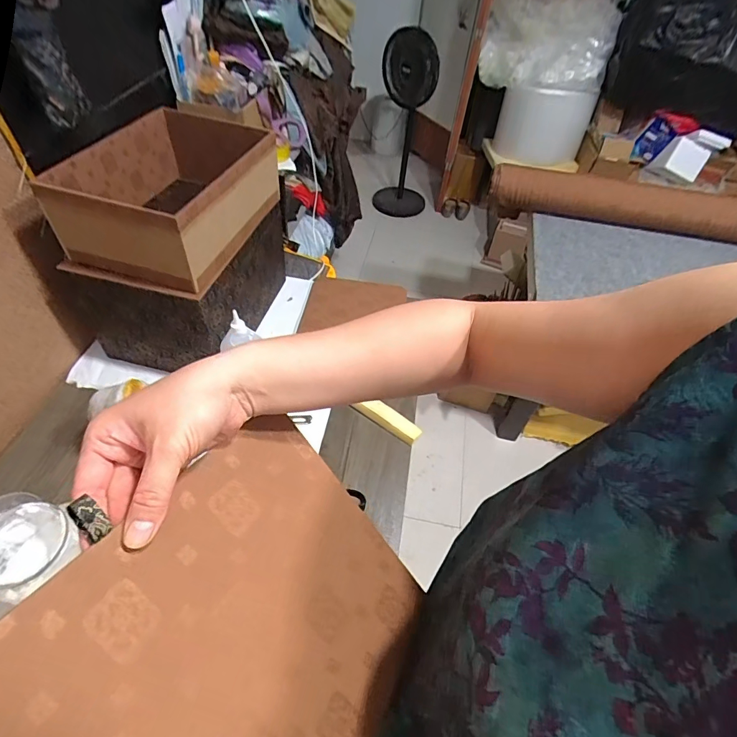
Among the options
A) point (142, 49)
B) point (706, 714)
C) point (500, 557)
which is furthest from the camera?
point (142, 49)

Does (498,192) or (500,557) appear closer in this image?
(500,557)

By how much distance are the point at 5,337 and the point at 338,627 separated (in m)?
0.76

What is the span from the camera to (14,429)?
77.5 cm

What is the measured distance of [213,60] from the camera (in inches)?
45.25

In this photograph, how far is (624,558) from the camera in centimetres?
19.1

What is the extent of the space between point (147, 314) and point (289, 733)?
674 millimetres

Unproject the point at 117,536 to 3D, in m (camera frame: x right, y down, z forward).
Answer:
(-0.149, 0.100, 0.252)

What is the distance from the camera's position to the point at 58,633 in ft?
0.71

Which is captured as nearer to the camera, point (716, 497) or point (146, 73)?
point (716, 497)

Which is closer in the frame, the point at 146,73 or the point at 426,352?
the point at 426,352

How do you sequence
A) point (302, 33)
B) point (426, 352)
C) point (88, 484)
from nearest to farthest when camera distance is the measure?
point (88, 484)
point (426, 352)
point (302, 33)

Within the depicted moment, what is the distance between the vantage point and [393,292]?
42.75 inches

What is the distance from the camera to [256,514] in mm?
318

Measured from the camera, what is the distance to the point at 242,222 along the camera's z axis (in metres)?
0.79

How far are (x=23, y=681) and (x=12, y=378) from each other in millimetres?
730

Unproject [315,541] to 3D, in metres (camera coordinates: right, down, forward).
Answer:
(-0.042, 0.139, 0.341)

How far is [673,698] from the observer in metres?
0.15

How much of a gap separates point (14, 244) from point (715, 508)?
947 millimetres

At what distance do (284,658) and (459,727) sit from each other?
125 mm

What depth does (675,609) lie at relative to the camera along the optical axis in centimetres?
16.4

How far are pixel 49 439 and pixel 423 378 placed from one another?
2.644 ft

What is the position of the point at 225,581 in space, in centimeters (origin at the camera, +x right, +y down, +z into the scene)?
(-9.6, 14.3, 28.3)
